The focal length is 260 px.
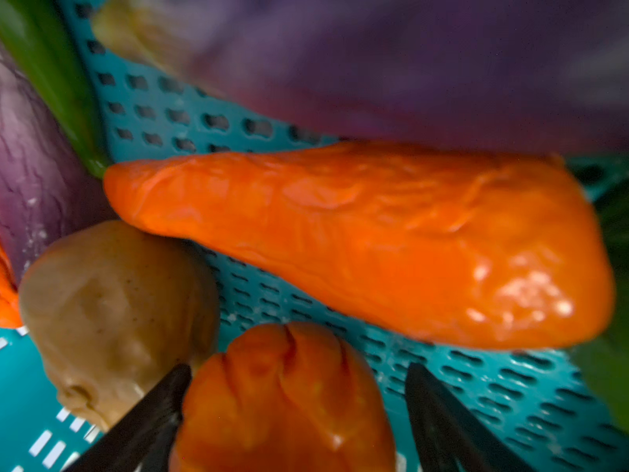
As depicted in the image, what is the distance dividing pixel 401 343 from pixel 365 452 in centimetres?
4.4

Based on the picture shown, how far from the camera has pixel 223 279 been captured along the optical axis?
123 millimetres

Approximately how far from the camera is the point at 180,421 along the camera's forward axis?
7.7 centimetres

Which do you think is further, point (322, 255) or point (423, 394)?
point (423, 394)

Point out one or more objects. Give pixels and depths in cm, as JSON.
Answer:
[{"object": "orange-red ribbed tomato", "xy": [285, 401], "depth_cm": 6.7}, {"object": "purple eggplant", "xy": [24, 163], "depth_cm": 8.6}, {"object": "potato", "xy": [113, 302], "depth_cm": 7.9}, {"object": "long orange vegetable", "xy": [366, 244], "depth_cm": 4.5}]

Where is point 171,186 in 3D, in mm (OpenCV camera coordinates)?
(-39, -12, 68)

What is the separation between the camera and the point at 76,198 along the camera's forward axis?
0.100 m

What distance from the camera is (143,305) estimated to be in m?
0.084

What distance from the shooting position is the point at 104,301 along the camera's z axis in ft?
0.257

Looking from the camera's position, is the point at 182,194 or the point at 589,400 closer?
the point at 182,194

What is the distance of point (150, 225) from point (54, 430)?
133 mm

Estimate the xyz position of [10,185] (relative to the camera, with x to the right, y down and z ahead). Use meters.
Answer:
(-0.108, -0.017, 0.087)

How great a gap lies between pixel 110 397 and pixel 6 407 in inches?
4.02

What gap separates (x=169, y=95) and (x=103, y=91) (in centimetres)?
3.2

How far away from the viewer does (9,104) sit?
8.1cm

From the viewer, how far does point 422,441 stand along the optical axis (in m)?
0.087

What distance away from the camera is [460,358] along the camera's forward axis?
9.8cm

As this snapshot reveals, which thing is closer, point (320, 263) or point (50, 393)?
point (320, 263)
